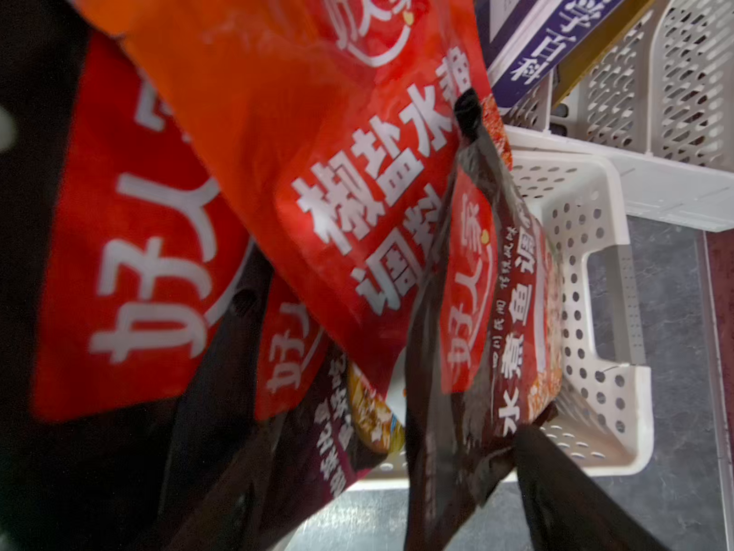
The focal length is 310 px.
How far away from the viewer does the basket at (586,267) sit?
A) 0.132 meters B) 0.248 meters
B)

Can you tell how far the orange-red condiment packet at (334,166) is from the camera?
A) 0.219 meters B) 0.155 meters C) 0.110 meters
C)

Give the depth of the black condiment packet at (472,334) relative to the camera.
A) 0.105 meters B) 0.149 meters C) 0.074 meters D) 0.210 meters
B)

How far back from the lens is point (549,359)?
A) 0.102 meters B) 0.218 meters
B)

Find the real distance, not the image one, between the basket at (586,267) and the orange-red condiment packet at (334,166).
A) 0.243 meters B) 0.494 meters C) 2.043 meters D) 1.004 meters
A)

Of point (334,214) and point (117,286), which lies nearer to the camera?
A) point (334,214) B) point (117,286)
B)

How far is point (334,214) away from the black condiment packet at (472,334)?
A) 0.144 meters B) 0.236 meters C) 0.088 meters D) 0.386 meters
C)

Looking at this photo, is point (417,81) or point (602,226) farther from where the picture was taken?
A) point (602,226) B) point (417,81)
A)

